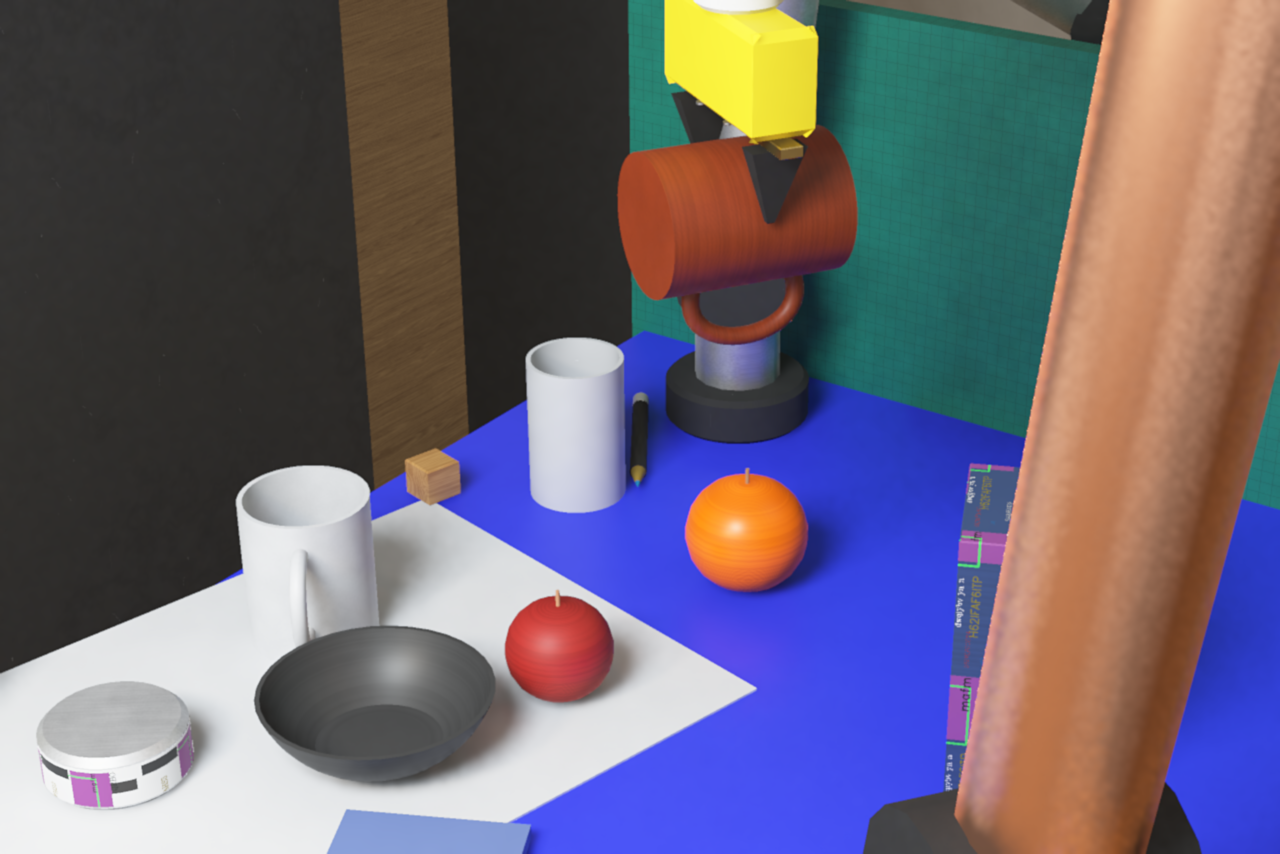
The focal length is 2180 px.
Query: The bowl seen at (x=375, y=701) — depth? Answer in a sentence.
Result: The z-distance from the camera to the bowl seen at (x=375, y=701) is 1.30 meters.
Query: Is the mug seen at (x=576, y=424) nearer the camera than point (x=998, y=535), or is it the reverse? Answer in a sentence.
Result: Of the two, the mug seen at (x=576, y=424) and point (x=998, y=535), the one nearest the camera is point (x=998, y=535).
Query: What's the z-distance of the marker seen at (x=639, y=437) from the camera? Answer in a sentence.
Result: The marker seen at (x=639, y=437) appears at a camera distance of 1.59 meters.
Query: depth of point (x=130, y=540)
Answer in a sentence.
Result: Seen from the camera, point (x=130, y=540) lies at a depth of 1.84 meters.
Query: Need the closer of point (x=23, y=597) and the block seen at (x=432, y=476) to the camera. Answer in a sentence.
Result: From the camera's viewpoint, the closer of point (x=23, y=597) and the block seen at (x=432, y=476) is the block seen at (x=432, y=476).
